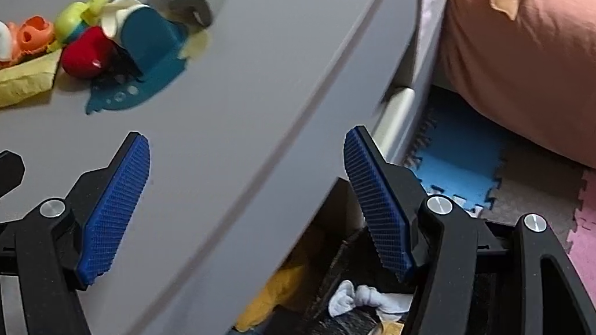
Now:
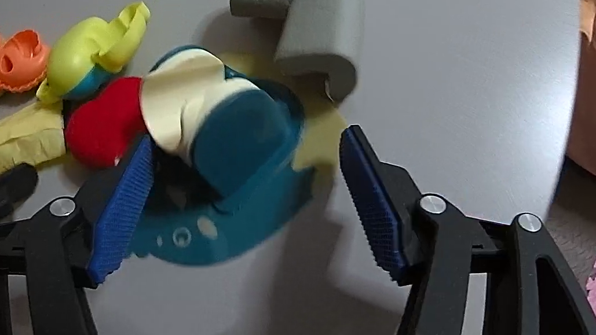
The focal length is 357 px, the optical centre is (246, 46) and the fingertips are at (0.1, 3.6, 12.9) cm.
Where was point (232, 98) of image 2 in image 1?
[139, 9]
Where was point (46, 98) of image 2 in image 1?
[51, 46]
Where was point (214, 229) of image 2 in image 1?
[136, 90]
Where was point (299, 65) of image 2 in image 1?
[180, 3]
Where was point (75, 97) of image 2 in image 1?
[69, 42]
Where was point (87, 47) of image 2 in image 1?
[77, 11]
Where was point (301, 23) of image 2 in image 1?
out of view
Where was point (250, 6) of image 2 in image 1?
out of view
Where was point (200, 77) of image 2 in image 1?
[127, 4]
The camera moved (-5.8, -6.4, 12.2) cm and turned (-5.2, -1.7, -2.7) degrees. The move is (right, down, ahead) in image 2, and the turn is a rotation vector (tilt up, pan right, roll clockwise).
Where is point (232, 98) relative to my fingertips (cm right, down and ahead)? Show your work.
Same point in image 1: (139, 9)
Lens distortion: small
Without the rotation = (139, 9) rotated by (5.2, 1.7, 2.7) degrees = (152, -29)
Disparity in y = -29 − 98 = -127 px
Pixels from centre = -29 − 46 = -75 px
Depth = (focal length × move down − pixels from centre × move ahead) / disparity = (357 × (-6.4) − (-75) × 12.2) / (-127) = (-2284.8 − (-915)) / (-127) = -1369.8 / (-127) = 10.8 cm
Right of the camera = (x − centre x) × depth / focal length = (232 − 246) × 10.8 / 357 = -0.4 cm
Down from the camera = (y − centre y) × depth / focal length = (98 − 46) × 10.8 / 357 = 1.6 cm
Offset = (right, down, depth) − fingertips = (-0.4, 1.6, 10.8) − (0.1, 3.6, 12.9) = (-0.5, -2.0, -2.1) cm
Between the fingers? no
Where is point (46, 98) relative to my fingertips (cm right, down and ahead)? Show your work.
Same point in image 1: (51, 46)
Lens distortion: too large to triangulate
Depth ≈ 16.5 cm
Right of the camera ≈ -10.5 cm
Down from the camera ≈ 2.7 cm
Offset = (right, down, depth) − fingertips = (-10.5, 2.7, 16.5) − (0.1, 3.6, 12.9) = (-10.6, -0.9, 3.6) cm
Between the fingers? no
